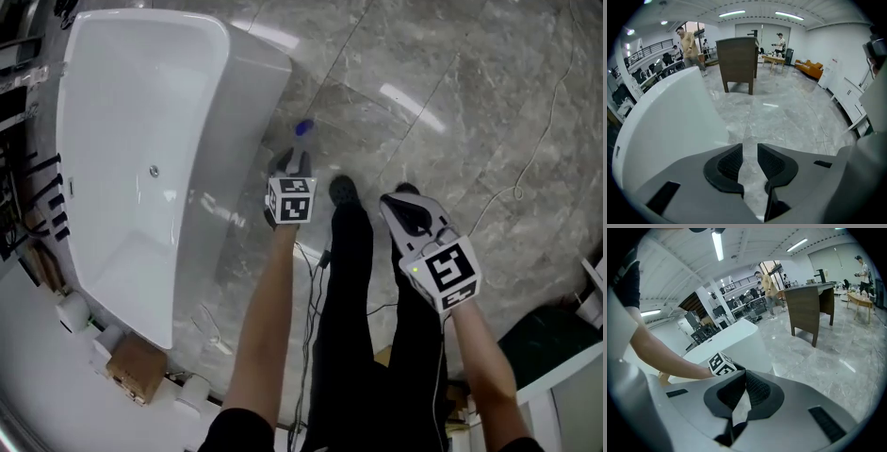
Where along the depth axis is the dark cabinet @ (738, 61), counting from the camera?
Around 0.682 m.

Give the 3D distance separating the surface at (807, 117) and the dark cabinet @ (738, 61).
Somewhere around 1.152 m.

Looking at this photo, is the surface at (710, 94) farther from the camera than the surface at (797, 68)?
Nope

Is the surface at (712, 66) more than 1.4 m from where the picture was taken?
Yep

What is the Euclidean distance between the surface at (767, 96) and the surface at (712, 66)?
About 3.411 m apart.

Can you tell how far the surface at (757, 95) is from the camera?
The depth is 1.024 m.

